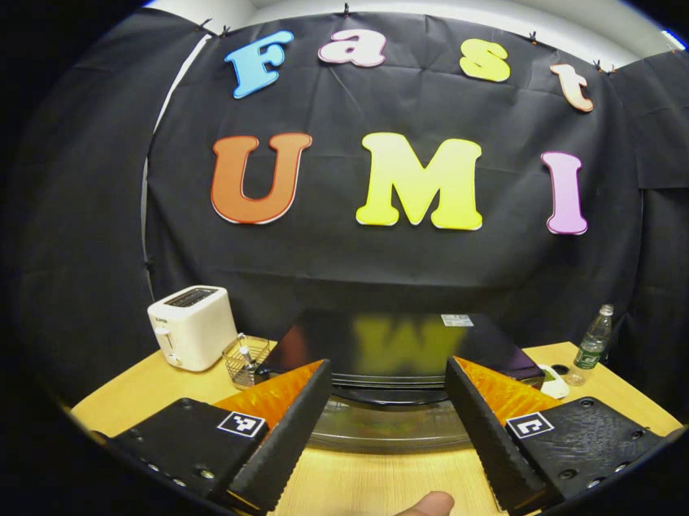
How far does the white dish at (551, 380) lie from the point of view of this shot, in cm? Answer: It's 32.2 cm away.
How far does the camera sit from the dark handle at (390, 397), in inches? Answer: I'd estimate 7.6 in.
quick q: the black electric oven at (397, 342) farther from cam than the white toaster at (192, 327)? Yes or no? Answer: no
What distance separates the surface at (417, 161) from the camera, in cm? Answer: It's 58.8 cm away.
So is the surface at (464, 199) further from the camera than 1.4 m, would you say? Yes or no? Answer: no
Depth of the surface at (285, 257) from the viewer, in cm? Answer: Estimated at 63.6 cm.
